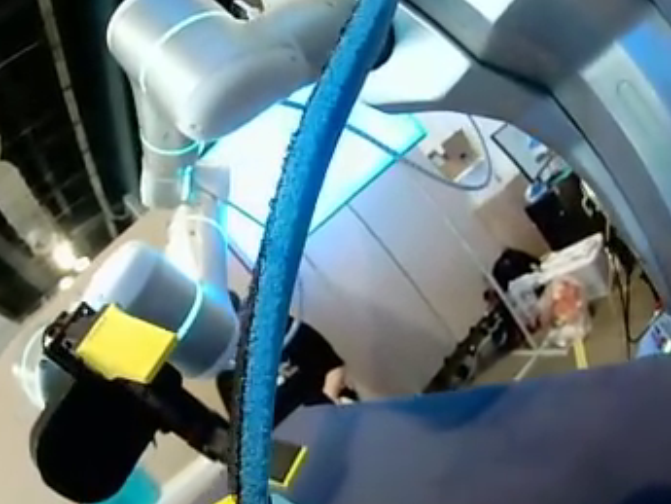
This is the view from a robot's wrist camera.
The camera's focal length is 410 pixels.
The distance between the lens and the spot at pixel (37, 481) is 1.597 meters.
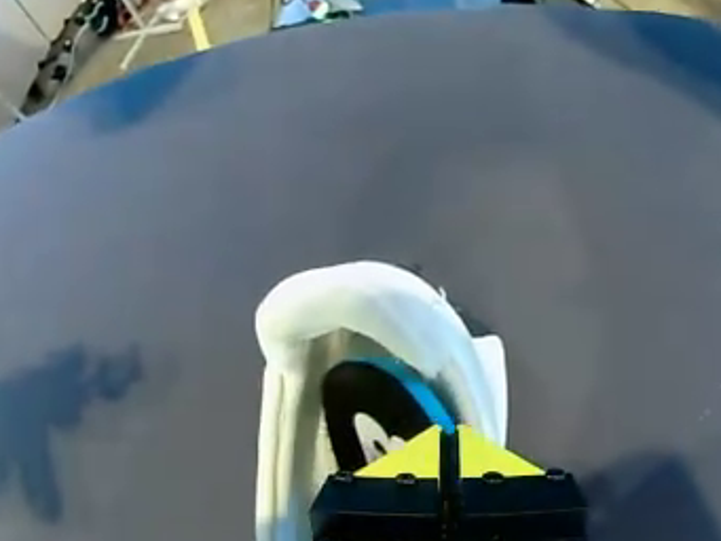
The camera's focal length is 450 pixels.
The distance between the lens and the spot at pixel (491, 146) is 0.239 meters.
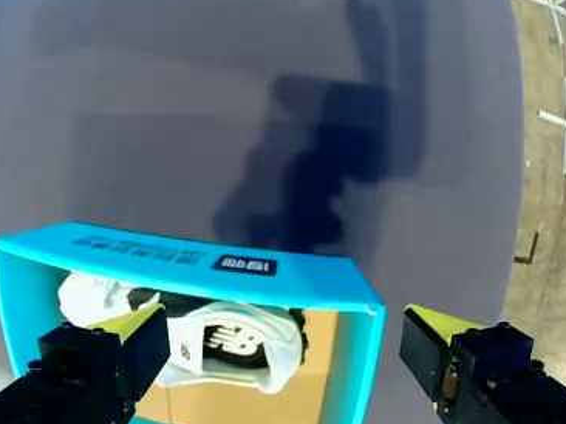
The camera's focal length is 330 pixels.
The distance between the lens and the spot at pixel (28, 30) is 0.344 meters.
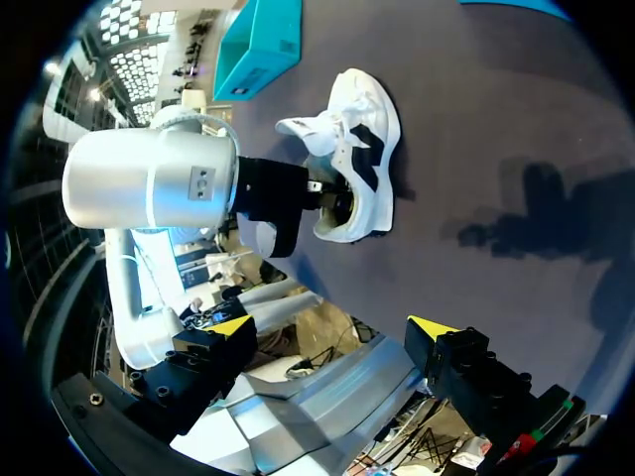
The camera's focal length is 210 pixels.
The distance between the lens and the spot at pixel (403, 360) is 0.664 meters.
